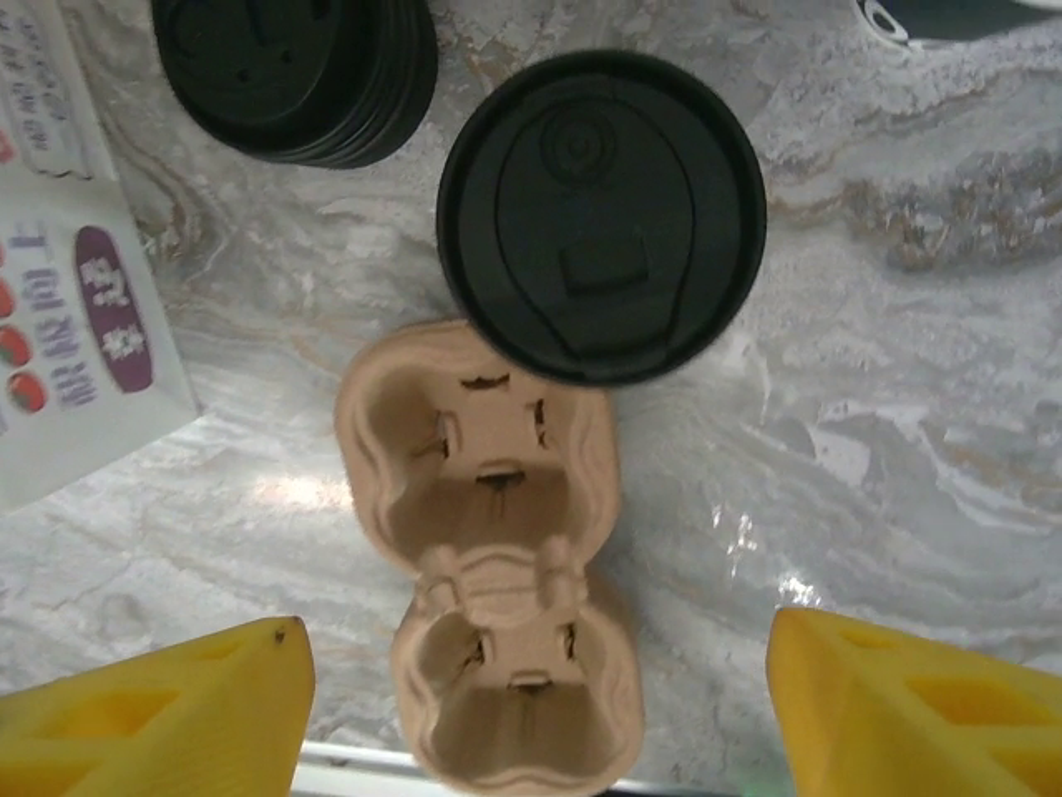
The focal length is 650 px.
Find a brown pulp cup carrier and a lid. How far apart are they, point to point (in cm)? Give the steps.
Brown pulp cup carrier: at (485, 464), depth ≈ 28.6 cm
Lid: at (603, 206), depth ≈ 16.1 cm
Difference across the image ≈ 8.5 cm
Depth difference = 28.6 - 16.1 = 12.5 cm
Total distance = √(difference across the image² + depth difference²) = √(8.5² + 12.5²) = 15.1 cm
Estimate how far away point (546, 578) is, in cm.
25.7
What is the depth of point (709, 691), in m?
0.339
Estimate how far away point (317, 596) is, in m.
0.348
